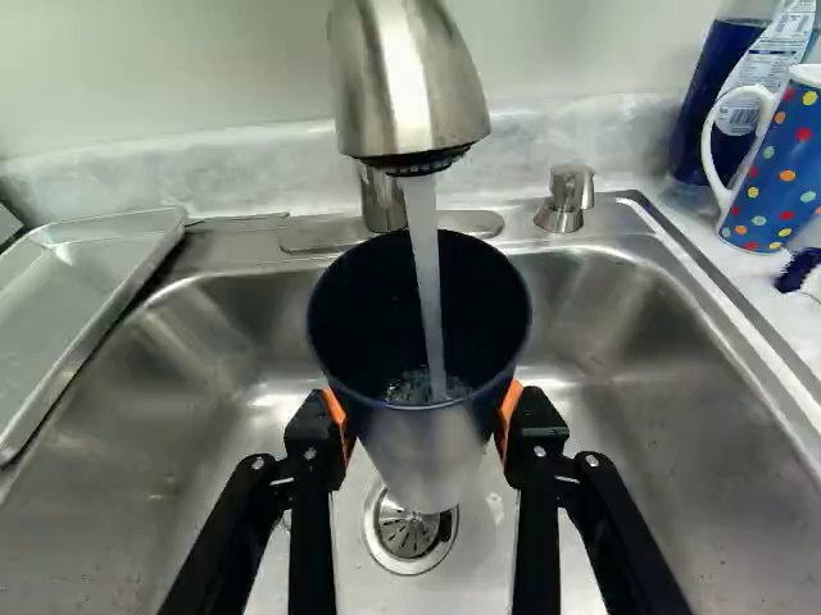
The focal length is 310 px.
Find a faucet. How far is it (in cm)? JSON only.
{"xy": [408, 101], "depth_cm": 9.1}
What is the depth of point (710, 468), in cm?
24.9
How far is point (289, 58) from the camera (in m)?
0.320
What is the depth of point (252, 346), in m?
0.407
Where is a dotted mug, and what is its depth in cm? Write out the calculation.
Location: (771, 199)
Edges: (760, 85), (760, 253)
Size in pixels = 253 - 85 = 168 px
True size: about 14.6 cm
Distance = focal length * true size / size in pixels = 310 * 14.6 / 168 = 26.9 cm
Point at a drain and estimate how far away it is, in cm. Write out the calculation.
Location: (406, 541)
Edges: (363, 521), (451, 548)
Size in pixels = sqrt((451 - 363)^2 + (548 - 521)^2) = 92 px
True size: about 10.4 cm
Distance = focal length * true size / size in pixels = 310 * 10.4 / 92 = 35.0 cm
